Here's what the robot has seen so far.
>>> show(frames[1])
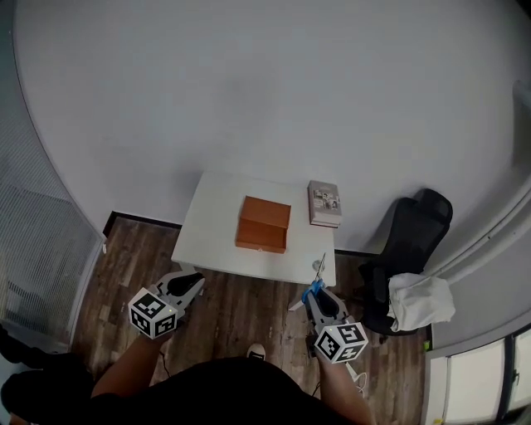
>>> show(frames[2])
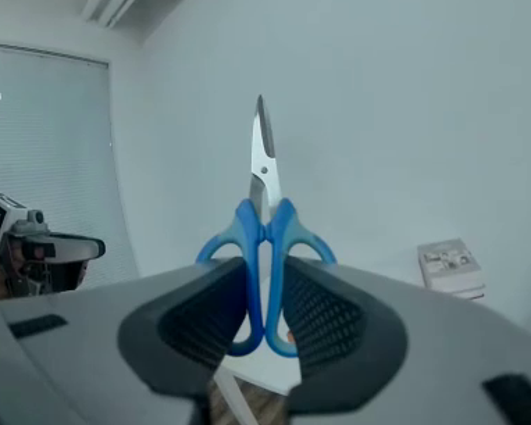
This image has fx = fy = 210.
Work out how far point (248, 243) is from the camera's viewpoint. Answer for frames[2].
12.0 cm
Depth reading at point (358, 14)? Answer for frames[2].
54.8 cm
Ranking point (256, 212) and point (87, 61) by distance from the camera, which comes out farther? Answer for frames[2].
point (87, 61)
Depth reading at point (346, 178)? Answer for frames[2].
80.1 cm
